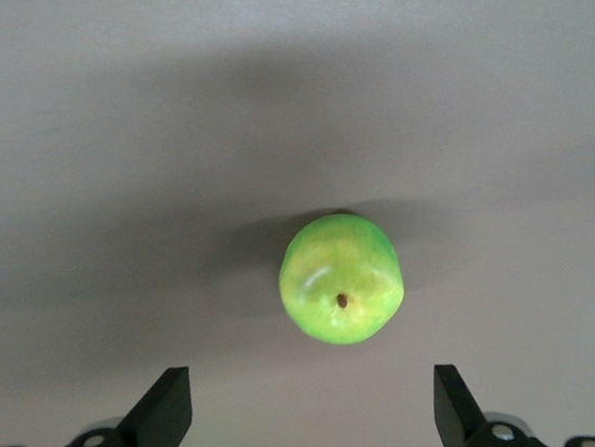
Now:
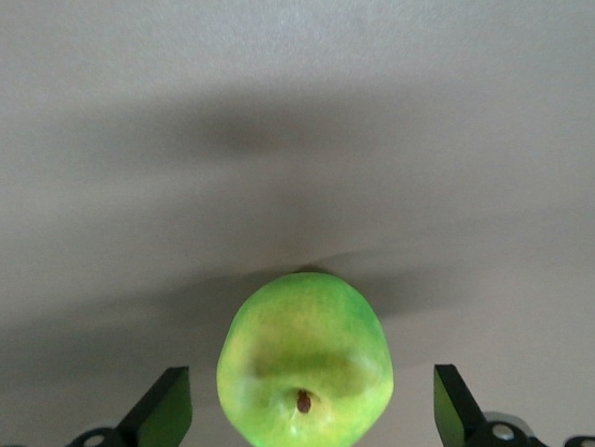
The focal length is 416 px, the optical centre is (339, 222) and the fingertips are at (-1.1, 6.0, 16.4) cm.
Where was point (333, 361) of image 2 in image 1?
[364, 272]
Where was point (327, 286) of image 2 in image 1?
[358, 222]
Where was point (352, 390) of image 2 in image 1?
[376, 292]
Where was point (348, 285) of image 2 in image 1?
[371, 222]
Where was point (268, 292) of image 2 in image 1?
[315, 226]
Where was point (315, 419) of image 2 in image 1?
[349, 313]
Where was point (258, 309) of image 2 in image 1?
[310, 236]
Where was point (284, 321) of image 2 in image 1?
[330, 244]
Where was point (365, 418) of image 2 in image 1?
[384, 313]
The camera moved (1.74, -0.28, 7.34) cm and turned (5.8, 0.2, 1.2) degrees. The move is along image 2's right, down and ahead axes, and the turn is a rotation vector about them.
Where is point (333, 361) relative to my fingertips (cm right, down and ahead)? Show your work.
Same point in image 1: (364, 272)
Lens distortion: small
With the camera's turn undone = (364, 272) rotated by (-5.8, -0.2, -1.2) degrees = (364, 315)
Parallax in y = 315 - 361 = -46 px
Pixels from centre = 315 - 222 = 93 px
Depth = (focal length × move down - pixels from centre × move ahead) / parallax = (416 × (-0.28) - 93 × 7.34) / (-46) = (-116.48 - 682.62) / (-46) = -799.1 / (-46) = 17.4 cm
Right of the camera = (x - centre x) × depth / focal length = (333 - 339) × 17.4 / 416 = -0.3 cm
Down from the camera = (y - centre y) × depth / focal length = (361 - 222) × 17.4 / 416 = 5.8 cm
From the fingertips = (right, down, depth) - fingertips = (-0.3, 5.8, 17.4) - (-1.1, 6.0, 16.4) = (0.8, -0.2, 1.0) cm
If I closed now, would that point be between the fingertips? maybe
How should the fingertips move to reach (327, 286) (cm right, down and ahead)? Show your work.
Same point in image 1: (358, 222)
Lens distortion: small
With the camera's turn undone = (358, 222) rotated by (-5.8, -0.2, -1.2) degrees = (357, 264)
Parallax in x = 357 - 327 = 30 px
Pixels from centre = 357 - 339 = 18 px
Depth = (focal length × move right - pixels from centre × move ahead) / parallax = (416 × 1.74 - 18 × 7.34) / 30 = (723.84 - 132.12) / 30 = 591.72 / 30 = 19.7 cm
Right of the camera = (x - centre x) × depth / focal length = (327 - 339) × 19.7 / 416 = -0.6 cm
Down from the camera = (y - centre y) × depth / focal length = (286 - 222) × 19.7 / 416 = 3.0 cm
From the fingertips = (right, down, depth) - fingertips = (-0.6, 3.0, 19.7) - (-1.1, 6.0, 16.4) = (0.5, -3.0, 3.3) cm
If I closed now, would that point be between the fingertips? no
